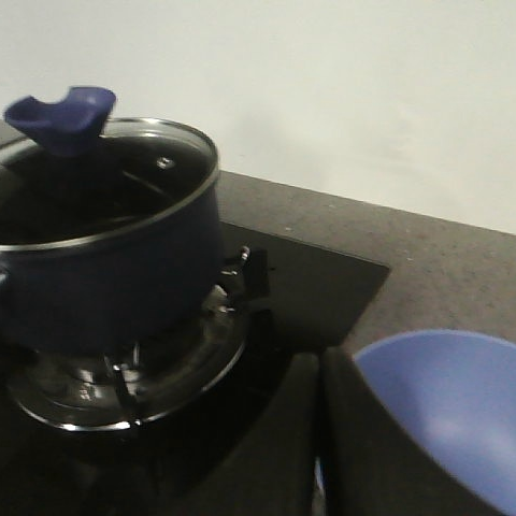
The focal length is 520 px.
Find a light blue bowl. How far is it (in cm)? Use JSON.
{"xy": [510, 425], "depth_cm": 31.4}
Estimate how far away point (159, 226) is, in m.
0.291
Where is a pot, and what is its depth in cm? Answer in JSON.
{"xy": [99, 241], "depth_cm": 27.2}
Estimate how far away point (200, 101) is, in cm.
61.7
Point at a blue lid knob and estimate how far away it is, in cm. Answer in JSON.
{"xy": [66, 128], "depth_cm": 30.5}
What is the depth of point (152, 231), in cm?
28.9
